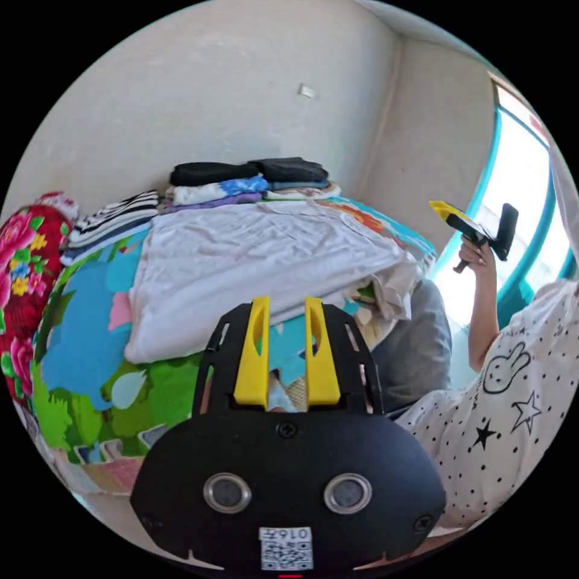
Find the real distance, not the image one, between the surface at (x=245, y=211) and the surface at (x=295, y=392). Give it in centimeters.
Around 59.2 centimeters.
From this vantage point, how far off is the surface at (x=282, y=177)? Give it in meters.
Somewhere near 0.693 meters.
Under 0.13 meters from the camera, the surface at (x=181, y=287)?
no
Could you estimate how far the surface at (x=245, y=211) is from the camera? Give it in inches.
22.5 inches, roughly.
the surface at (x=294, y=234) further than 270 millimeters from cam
yes
